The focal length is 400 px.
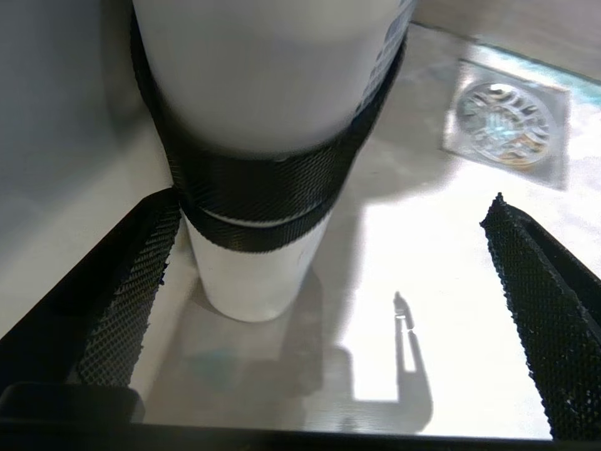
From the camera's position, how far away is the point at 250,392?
0.21m

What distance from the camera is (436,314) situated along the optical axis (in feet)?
0.79

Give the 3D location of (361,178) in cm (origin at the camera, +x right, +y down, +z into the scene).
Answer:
(4.1, -3.1, 27.1)

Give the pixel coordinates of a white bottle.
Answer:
[263, 125]

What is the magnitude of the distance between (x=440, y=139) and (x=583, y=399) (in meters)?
0.24

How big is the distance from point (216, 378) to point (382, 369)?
9.1 cm

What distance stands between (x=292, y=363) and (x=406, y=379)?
6.5cm

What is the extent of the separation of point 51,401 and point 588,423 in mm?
92

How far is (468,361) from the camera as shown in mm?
234

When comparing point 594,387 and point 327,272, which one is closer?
point 594,387

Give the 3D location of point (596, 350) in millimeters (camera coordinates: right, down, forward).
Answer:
(55, 23, 75)

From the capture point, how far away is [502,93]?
319mm

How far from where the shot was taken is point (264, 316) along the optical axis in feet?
0.70

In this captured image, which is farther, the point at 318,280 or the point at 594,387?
the point at 318,280

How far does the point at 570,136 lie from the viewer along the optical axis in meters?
0.31

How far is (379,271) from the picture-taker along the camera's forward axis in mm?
248

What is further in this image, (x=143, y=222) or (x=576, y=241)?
(x=576, y=241)

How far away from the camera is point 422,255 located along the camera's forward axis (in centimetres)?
25.6
